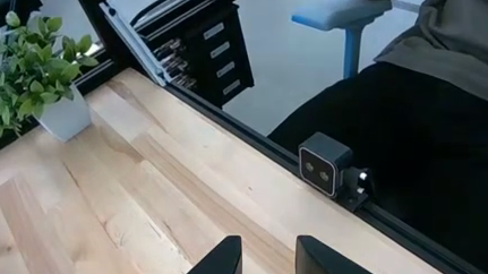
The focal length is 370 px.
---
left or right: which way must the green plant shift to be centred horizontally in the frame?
right
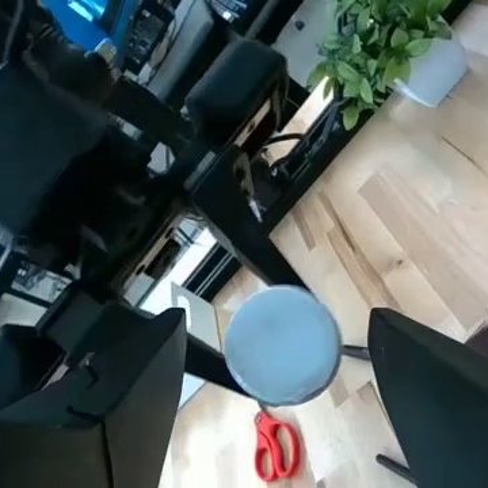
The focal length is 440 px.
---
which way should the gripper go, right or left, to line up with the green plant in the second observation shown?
right
